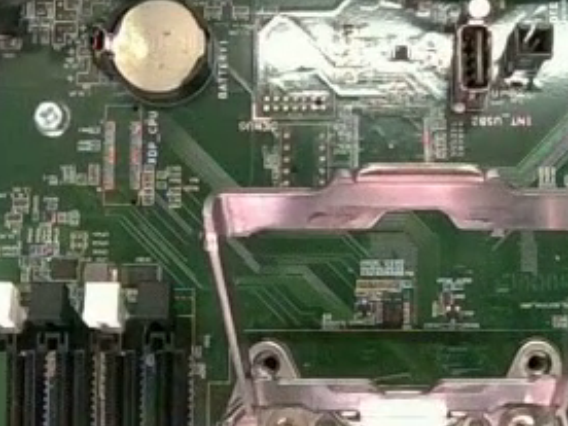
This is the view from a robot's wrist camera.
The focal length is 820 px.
<question>Is it more than 7 cm from the camera to the surface at x=138, y=225? Return a boolean.</question>
<answer>True</answer>
<question>Tell me how far into the scene the surface at x=1, y=3 sits, measured from the camera. [cm]</question>
<answer>The estimated depth of the surface at x=1, y=3 from the camera is 16.7 cm.</answer>
<question>What's the distance to the surface at x=155, y=225 from the camera position in cm?</question>
<answer>In camera coordinates, the surface at x=155, y=225 has a depth of 17.6 cm.</answer>
<question>Please report the distance between the lens and the surface at x=71, y=52. [cm]</question>
<answer>In this image, the depth of the surface at x=71, y=52 is roughly 18.2 cm.</answer>
<question>From the camera, how far is the surface at x=470, y=272 in cm?</question>
<answer>The distance from the camera to the surface at x=470, y=272 is 16.7 cm.</answer>
<question>What's the range from the camera to the surface at x=29, y=71 in cm?</question>
<answer>Along the camera's viewing axis, the surface at x=29, y=71 is 18.3 cm out.</answer>
<question>Estimate the camera's range to the surface at x=385, y=54. [cm]</question>
<answer>The surface at x=385, y=54 sits 17.5 cm from the camera.</answer>
